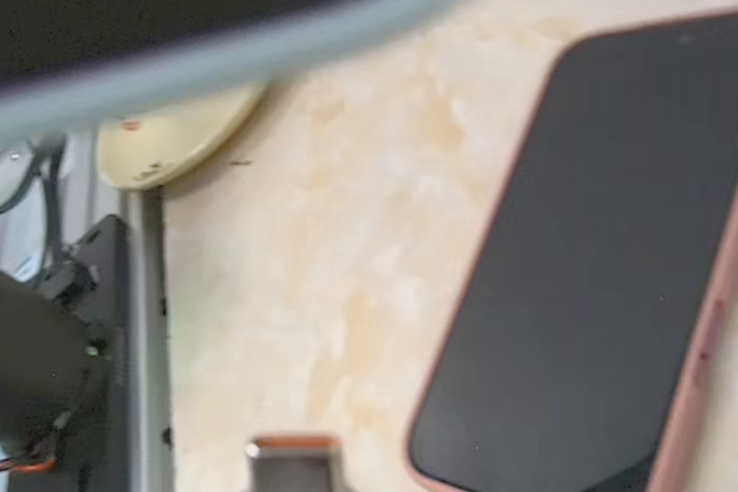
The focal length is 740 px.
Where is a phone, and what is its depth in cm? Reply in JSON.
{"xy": [558, 414], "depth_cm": 18.5}
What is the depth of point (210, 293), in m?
0.31
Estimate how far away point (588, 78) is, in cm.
22.9
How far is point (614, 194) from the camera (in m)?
0.20
